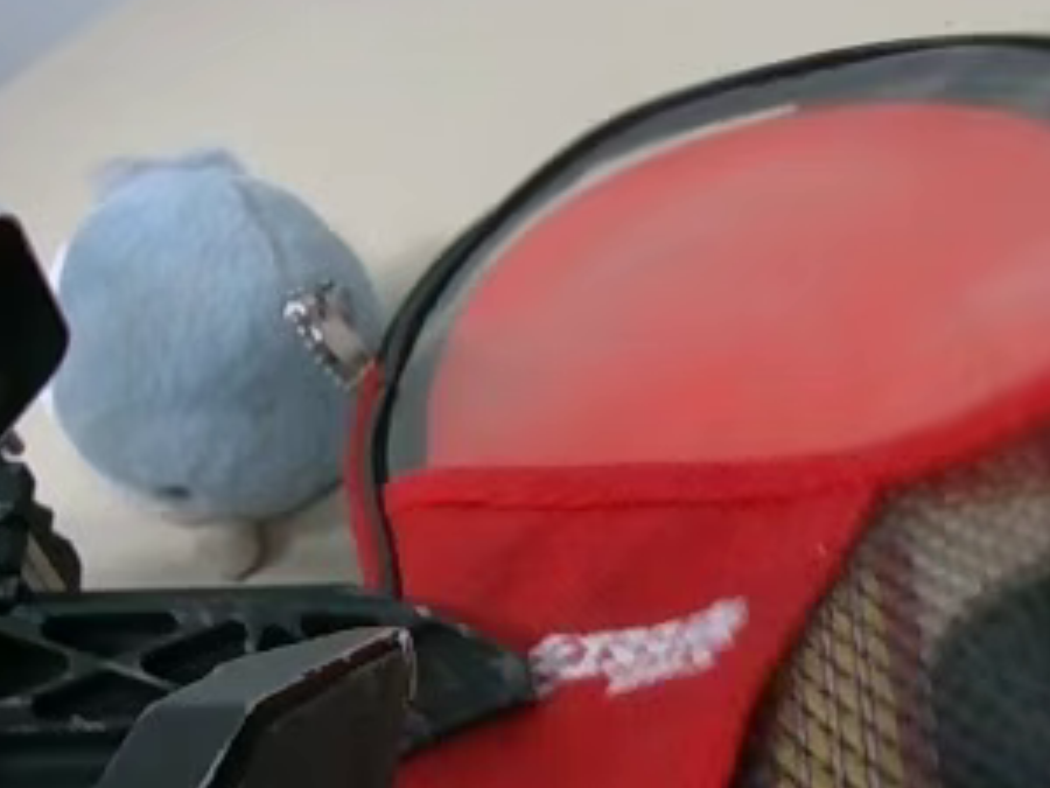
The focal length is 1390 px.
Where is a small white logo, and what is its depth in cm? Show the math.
Position in the image: (631, 660)
Endpoints: (532, 675), (735, 635)
Size in the image = sqrt((735 - 532)^2 + (675 - 635)^2) = 207 px
Physical size: about 3.0 cm
Depth = focal length * physical size / size in the image = 1390 * 3.0 / 207 = 20.1 cm
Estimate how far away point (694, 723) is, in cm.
18.4
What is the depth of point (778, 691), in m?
0.18
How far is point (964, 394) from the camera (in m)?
0.21
